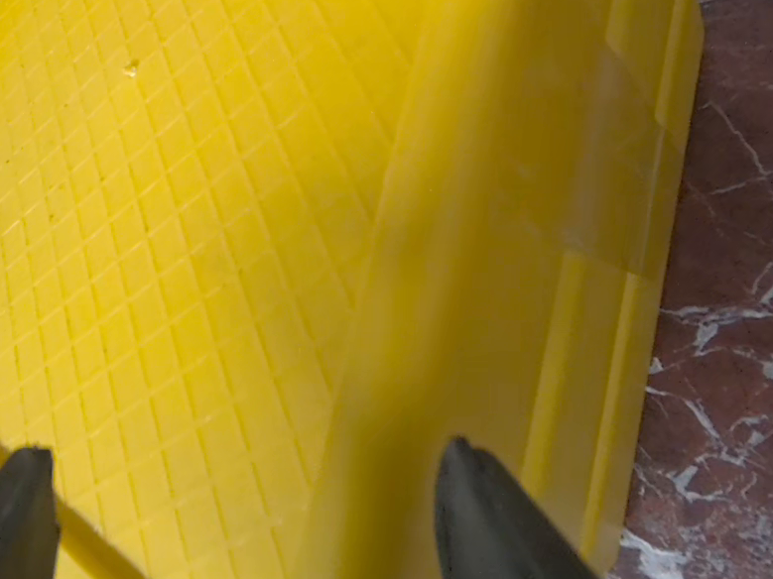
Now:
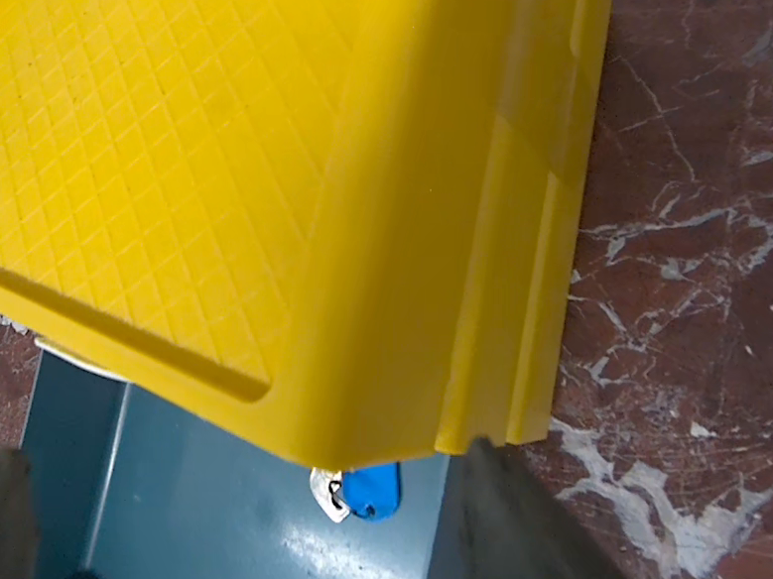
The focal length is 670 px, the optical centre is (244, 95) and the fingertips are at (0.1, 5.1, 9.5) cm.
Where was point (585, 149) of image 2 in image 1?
[669, 219]
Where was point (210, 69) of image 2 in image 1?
[200, 209]
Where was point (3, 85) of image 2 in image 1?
out of view
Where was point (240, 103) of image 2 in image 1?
[233, 264]
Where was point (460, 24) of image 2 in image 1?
[520, 174]
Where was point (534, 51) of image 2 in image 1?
[611, 147]
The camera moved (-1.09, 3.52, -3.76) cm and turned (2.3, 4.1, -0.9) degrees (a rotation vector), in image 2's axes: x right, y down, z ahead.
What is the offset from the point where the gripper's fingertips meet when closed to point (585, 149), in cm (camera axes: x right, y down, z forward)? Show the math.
Same point in image 1: (669, 219)
Lens distortion: small
With the camera's turn undone = (669, 219) rotated by (-2.3, -4.1, 0.9) degrees = (606, 247)
Shift in y = 247 − 149 = 98 px
Pixels from centre = 247 − 95 = 152 px
Depth = (focal length × move down − pixels from centre × move ahead) ÷ shift = (670 × 3.52 − 152 × (-3.76)) ÷ 98 = (2358.4 − (-571.52)) ÷ 98 = 2929.92 ÷ 98 = 29.9 cm
Right of the camera ≈ 15.3 cm
Down from the camera ≈ 2.2 cm
From the fingertips = (right, down, depth) − fingertips = (15.3, 2.2, 29.9) − (0.1, 5.1, 9.5) = (15.2, -2.9, 20.4) cm
Between the fingers? no
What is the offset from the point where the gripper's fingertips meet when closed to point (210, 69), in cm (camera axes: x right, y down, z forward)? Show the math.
Same point in image 1: (200, 209)
Lens distortion: small
With the camera's turn undone = (200, 209) rotated by (-2.3, -4.1, 0.9) degrees = (149, 237)
Shift in y = 237 − 69 = 168 px
Pixels from centre = 237 − 95 = 142 px
Depth = (focal length × move down − pixels from centre × move ahead) ÷ shift = (670 × 3.52 − 142 × (-3.76)) ÷ 168 = (2358.4 − (-533.92)) ÷ 168 = 2892.32 ÷ 168 = 17.2 cm
Right of the camera = (x − centre x) × depth ÷ focal length = (210 − 244) × 17.2 ÷ 670 = -0.9 cm
Down from the camera = (y − centre y) × depth ÷ focal length = (69 − 95) × 17.2 ÷ 670 = -0.7 cm
From the fingertips = (right, down, depth) − fingertips = (-0.9, -0.7, 17.2) − (0.1, 5.1, 9.5) = (-1.0, -5.8, 7.7) cm
Between the fingers? no
